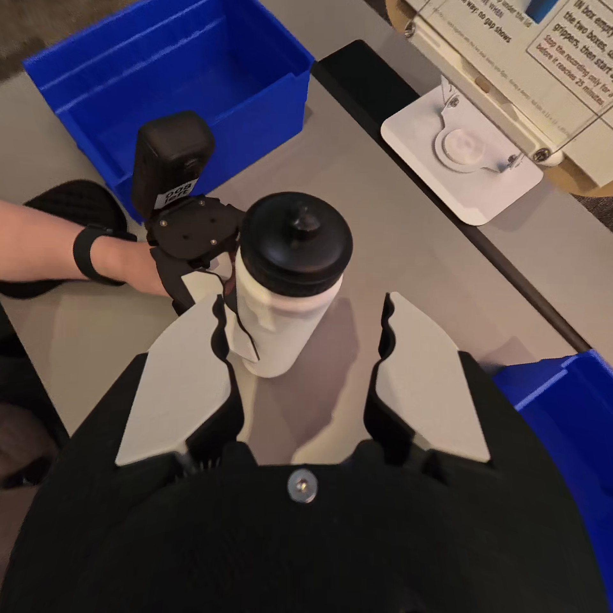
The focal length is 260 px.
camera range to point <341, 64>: 0.443 metres
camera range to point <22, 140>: 0.403 metres
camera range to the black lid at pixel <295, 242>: 0.133 metres
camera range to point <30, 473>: 0.345 metres
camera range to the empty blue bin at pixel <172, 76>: 0.401 metres
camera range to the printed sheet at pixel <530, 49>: 0.229 metres
